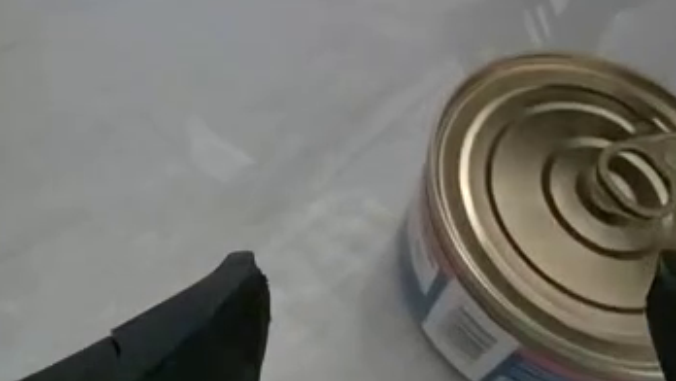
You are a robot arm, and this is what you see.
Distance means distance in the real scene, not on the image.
Q: distance between point 329,210 and point 422,129? Tell me briefly. -> About 1.9 inches, straight-line.
From the camera, how far is point 340,113? Tell me briefly. -> Approximately 8.3 inches.
For this image, determine the depth of point 608,337. Tell me briefly. -> Maybe 5.0 inches.
Relative to the camera, is point 230,218 farther off than point 422,129? -> No.
Q: distance between point 608,337 and point 340,113? Answer in a sentence. -> I'd say 4.5 inches.
